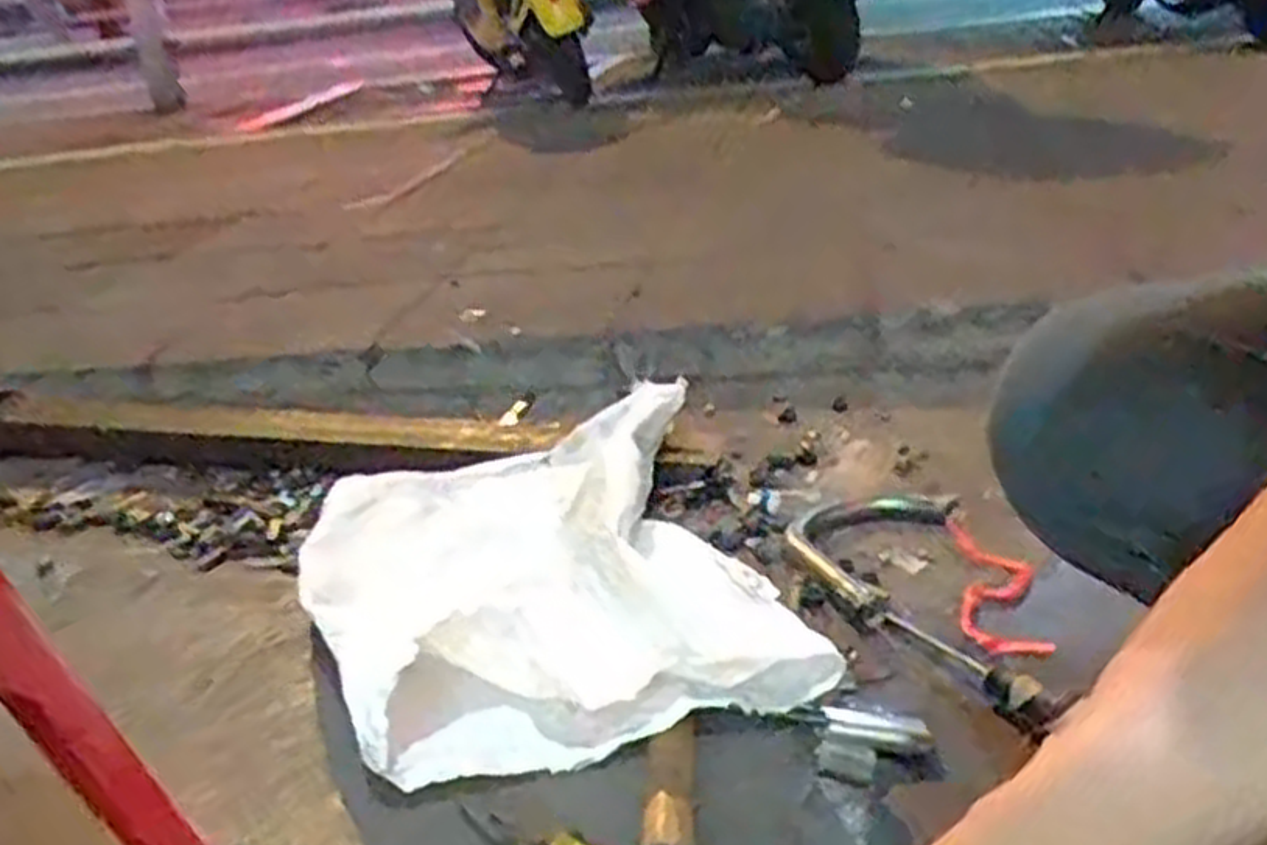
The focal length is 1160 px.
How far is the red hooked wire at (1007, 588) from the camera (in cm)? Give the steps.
Edges: (955, 517), (993, 655)
Physical size ≈ 11.3 cm
Apparent size = sqrt((993 - 955)^2 + (655 - 517)^2) = 143 px
Distance from the camera = focal length * physical size / apparent size = 1160 * 11.3 / 143 = 91.7 cm
